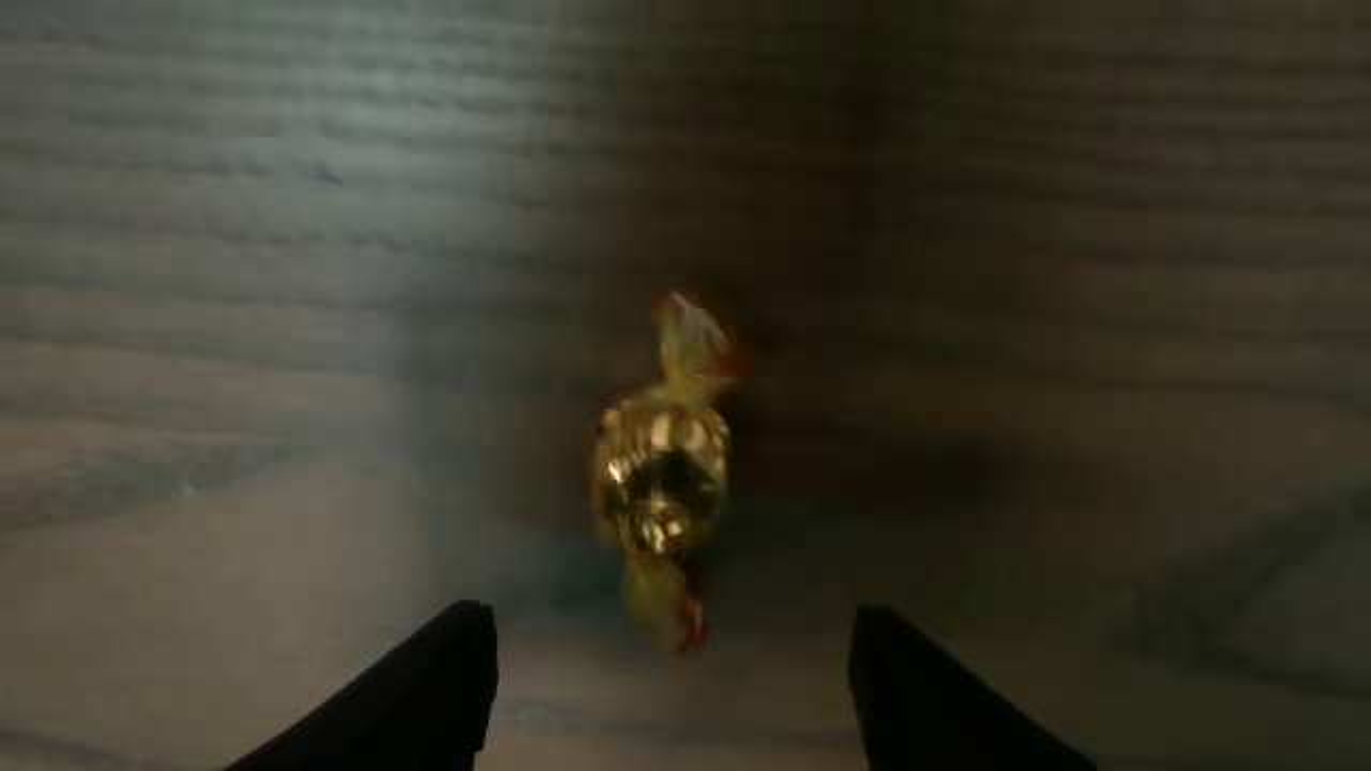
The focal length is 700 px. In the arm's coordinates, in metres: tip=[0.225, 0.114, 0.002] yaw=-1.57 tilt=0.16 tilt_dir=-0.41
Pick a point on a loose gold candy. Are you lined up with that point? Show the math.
Loose gold candy: at (660, 485)
Spot straight below the gripper: (681, 575)
Error right in the picture ≈ -0.003 m
Error up in the picture ≈ 0.018 m
Picture right, in the arm's axes = (cos(yaw), sin(yaw)) = (cos(-1.57), sin(-1.57)) = (0.001, -1.000)
Picture up, in the arm's axes = (-sin(yaw), cos(yaw)) = (1.000, 0.001)
Move = error right × picture right + error up × picture up = -0.003 × (0.001, -1.000) + 0.018 × (1.000, 0.001) = (0.018, 0.003) m
Target = tip + move = (0.225, 0.114) + (0.018, 0.003) = (0.243, 0.117) m
Distance to move = √(0.018² + 0.003²) = 0.018 m
Lined up (within 0.02 m)? 0.018 < 0.02, so yes
